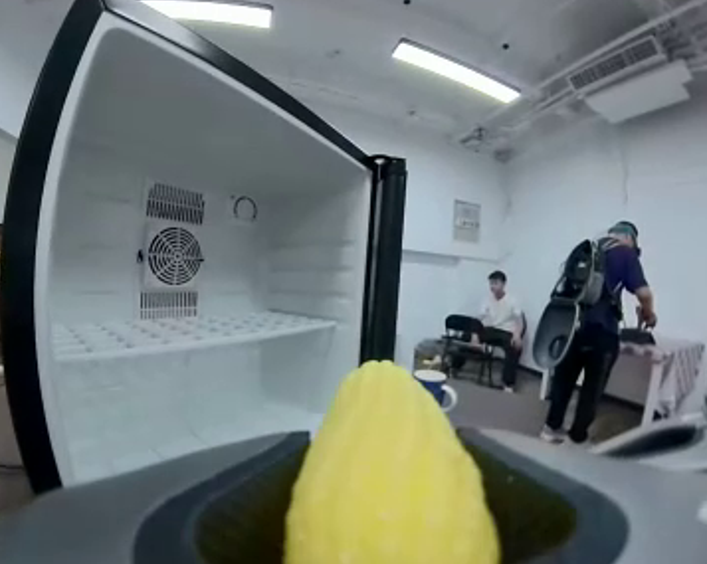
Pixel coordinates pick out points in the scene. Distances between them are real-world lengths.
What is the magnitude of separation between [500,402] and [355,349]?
0.52 meters

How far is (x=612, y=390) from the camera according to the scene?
2403 mm

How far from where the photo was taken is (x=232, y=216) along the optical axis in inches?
19.35

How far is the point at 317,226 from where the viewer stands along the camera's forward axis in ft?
1.62

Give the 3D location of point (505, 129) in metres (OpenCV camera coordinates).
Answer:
(2.071, -2.122, 3.551)

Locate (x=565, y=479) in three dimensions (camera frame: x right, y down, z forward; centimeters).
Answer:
(5.4, 5.2, 5.8)

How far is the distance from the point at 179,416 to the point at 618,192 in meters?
4.11

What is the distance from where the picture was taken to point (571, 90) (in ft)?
7.52

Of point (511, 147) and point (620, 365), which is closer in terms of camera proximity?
point (620, 365)

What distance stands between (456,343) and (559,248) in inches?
75.20

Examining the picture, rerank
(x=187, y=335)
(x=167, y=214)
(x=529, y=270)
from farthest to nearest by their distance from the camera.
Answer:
(x=529, y=270)
(x=167, y=214)
(x=187, y=335)

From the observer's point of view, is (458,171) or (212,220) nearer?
(212,220)

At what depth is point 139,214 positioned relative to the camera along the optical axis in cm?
36.1

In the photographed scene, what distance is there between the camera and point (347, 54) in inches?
104.88

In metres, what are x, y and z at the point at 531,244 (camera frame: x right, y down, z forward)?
(2.554, -0.551, 3.851)

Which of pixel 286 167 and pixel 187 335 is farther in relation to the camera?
pixel 286 167

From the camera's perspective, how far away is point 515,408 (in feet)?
2.20

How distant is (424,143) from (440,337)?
2.74 m

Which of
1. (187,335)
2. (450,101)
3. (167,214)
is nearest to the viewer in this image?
(187,335)

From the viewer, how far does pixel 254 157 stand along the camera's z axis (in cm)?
39.3

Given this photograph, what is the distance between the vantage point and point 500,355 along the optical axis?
10.864 ft

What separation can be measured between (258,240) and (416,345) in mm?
3597

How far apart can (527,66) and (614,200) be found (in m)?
1.80
